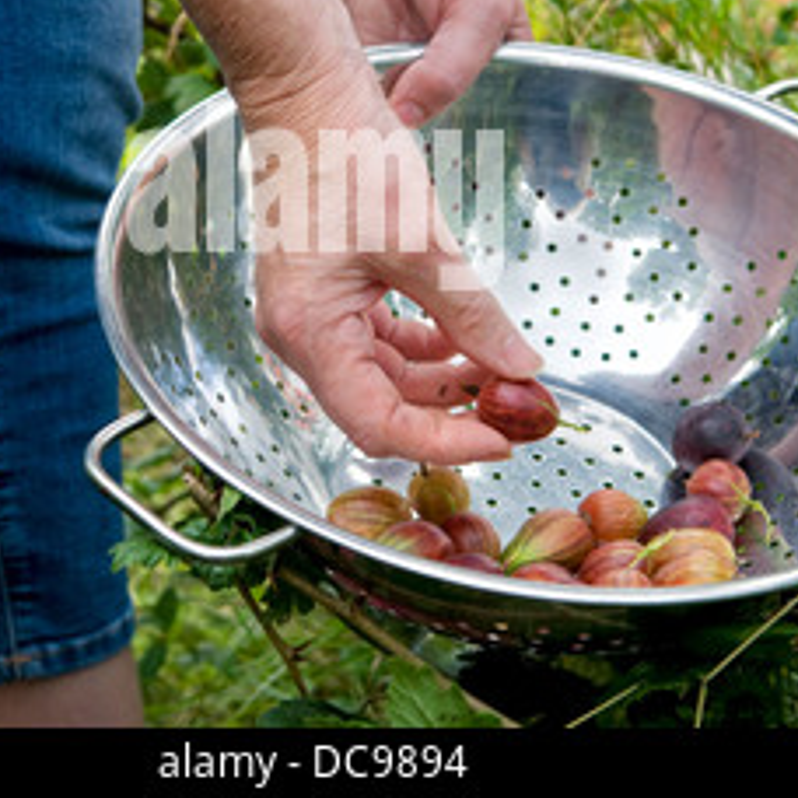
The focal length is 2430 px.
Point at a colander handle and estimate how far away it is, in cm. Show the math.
Location: (152, 519)
Opposite edges: (89, 446), (253, 558)
Apparent size = √((253 - 89)² + (558 - 446)²) = 199 px
True size ≈ 6.6 cm
Depth = focal length · true size / apparent size = 2430 · 6.6 / 199 = 80.6 cm
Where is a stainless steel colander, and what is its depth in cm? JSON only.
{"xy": [614, 316], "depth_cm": 106.5}
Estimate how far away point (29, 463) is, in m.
1.026
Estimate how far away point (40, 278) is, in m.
1.016
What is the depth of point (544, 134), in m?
1.066
